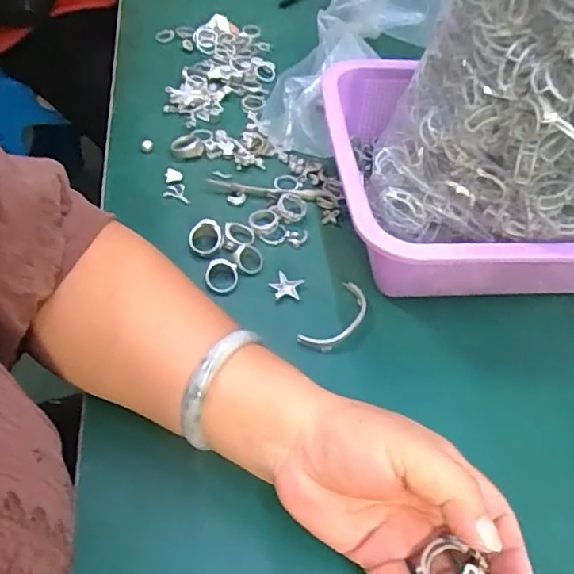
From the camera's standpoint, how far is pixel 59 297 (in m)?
0.324

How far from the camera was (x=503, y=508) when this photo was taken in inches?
10.52

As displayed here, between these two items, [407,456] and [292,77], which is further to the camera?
[292,77]

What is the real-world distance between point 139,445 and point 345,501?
5.01 inches

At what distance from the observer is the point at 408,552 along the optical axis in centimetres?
28.3

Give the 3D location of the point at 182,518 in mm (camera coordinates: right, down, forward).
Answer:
(-57, 125, 318)

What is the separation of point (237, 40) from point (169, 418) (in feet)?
1.485

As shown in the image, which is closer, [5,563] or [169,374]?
[5,563]

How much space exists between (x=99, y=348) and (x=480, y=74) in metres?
0.255

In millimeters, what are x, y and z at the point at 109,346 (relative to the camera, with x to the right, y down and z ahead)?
(-96, 32, 317)

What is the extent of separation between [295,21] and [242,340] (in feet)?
1.643

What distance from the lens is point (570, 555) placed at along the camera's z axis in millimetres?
325

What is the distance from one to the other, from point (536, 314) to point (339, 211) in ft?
0.556

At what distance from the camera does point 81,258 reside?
1.082ft

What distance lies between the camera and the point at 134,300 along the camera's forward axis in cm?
32.0

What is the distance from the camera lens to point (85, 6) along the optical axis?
0.859 m

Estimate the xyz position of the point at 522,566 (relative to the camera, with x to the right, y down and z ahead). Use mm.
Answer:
(100, 119, 249)

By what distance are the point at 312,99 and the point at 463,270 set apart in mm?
274

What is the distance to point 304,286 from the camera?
1.400ft

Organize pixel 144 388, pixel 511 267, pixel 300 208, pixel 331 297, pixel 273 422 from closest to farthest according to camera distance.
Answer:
pixel 273 422 < pixel 144 388 < pixel 511 267 < pixel 331 297 < pixel 300 208

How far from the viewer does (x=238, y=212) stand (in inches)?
18.62

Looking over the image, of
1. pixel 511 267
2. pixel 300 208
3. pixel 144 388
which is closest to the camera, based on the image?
pixel 144 388

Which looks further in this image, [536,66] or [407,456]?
[536,66]
